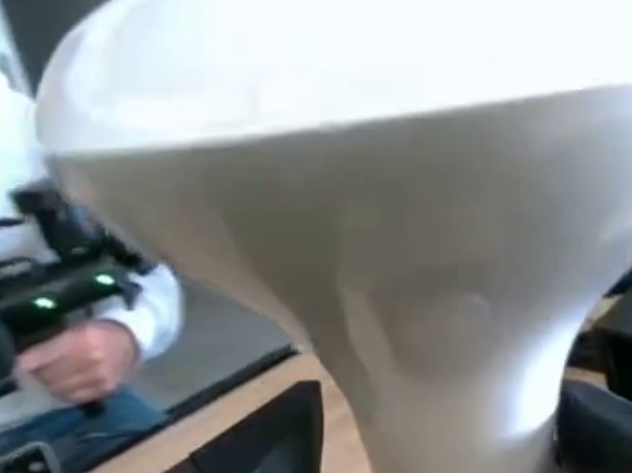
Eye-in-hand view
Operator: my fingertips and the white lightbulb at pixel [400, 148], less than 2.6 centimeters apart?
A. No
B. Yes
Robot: A
